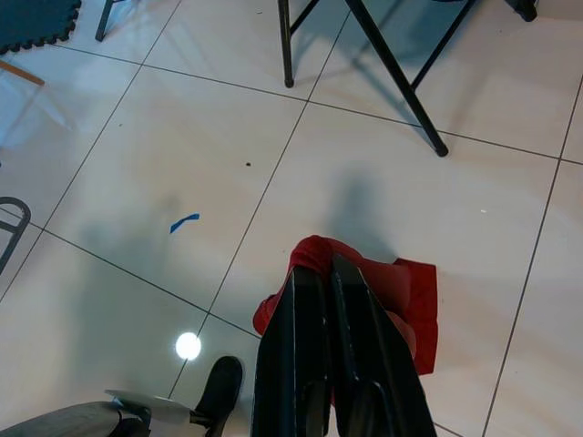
Prompt: how much behind the spot at pixel (382, 315) is the spot at pixel (530, 423)
(Unit: m)
Response: 0.52

Prompt: Quick one: depth of the spot at pixel (449, 242)? (Unit: m)
Response: 0.71

Prompt: In terms of distance from the camera, does the spot at pixel (204, 76) exceed the spot at pixel (435, 381)? Reply YES or NO.
Response: YES

